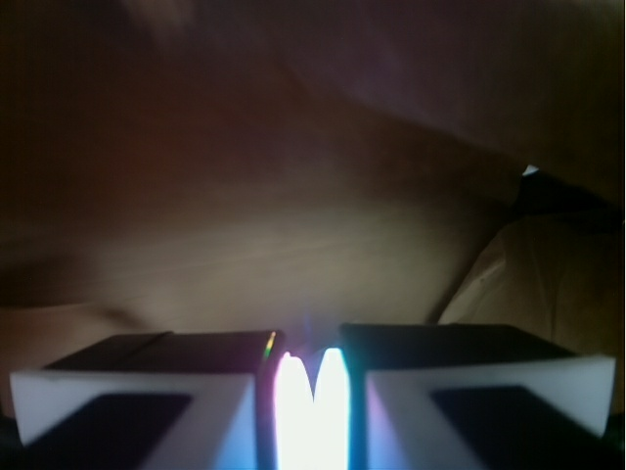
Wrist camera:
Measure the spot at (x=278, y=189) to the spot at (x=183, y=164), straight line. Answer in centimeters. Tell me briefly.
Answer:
3.1 centimetres or so.
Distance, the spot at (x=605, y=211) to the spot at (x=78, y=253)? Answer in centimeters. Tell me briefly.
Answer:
About 17.4 centimetres, straight-line.
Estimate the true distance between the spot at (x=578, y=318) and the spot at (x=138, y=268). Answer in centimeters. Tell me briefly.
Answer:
~15.6 centimetres
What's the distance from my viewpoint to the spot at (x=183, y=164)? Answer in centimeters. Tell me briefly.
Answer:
About 10.2 centimetres.
